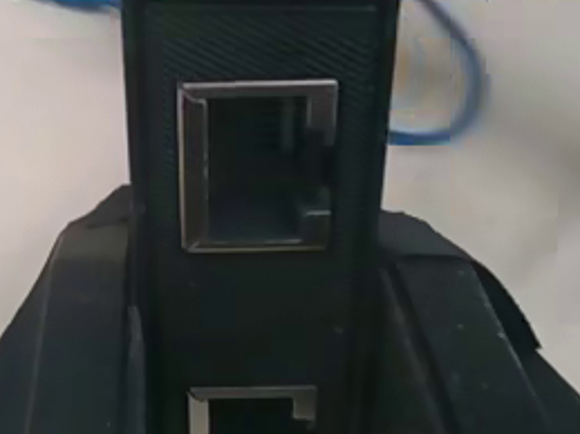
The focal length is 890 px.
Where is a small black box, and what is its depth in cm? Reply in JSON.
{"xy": [260, 12], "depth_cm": 6.8}
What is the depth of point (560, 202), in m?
0.366
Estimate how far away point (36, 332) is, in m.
0.072
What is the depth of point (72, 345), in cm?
7.0
